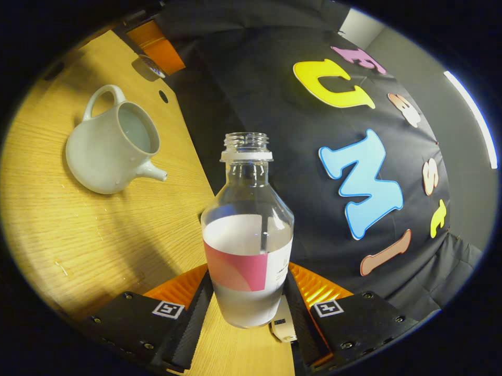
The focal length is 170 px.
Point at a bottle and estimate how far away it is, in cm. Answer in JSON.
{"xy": [247, 215], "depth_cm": 8.2}
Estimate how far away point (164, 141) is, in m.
0.319
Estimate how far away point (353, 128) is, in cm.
44.7
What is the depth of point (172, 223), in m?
0.229
